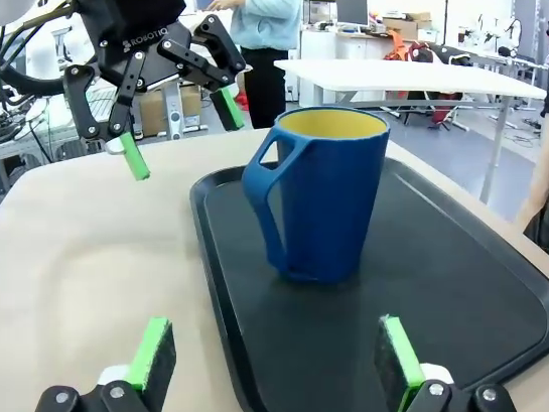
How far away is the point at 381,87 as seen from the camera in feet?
3.34

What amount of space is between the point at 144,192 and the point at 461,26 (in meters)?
5.53

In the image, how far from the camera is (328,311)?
0.25 m

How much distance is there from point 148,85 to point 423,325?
0.896 ft

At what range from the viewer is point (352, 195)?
0.23m

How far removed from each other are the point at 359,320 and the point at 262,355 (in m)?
0.07

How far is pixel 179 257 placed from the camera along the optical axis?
0.31m

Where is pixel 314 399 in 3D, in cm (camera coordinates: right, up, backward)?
(2.3, -11.1, -18.7)

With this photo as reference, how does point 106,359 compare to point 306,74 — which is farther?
point 306,74

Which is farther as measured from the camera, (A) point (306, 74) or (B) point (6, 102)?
(B) point (6, 102)

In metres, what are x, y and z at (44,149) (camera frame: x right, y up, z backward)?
(-0.915, 0.236, -1.238)

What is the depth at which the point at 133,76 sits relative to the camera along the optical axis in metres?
0.25

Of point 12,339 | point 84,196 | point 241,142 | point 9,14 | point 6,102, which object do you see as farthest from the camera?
point 6,102

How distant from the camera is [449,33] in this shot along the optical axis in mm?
3611

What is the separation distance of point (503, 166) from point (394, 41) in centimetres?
174.6

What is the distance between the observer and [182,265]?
0.987ft

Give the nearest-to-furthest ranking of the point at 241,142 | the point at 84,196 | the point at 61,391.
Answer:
the point at 61,391
the point at 84,196
the point at 241,142

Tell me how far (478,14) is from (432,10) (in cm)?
126.2

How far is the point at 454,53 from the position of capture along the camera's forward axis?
304.7cm

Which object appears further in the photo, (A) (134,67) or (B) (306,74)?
(B) (306,74)

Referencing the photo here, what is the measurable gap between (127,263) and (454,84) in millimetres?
1242

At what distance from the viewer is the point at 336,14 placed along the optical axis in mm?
3499

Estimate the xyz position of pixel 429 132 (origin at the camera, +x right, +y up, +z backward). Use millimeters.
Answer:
(1512, 731, -3288)
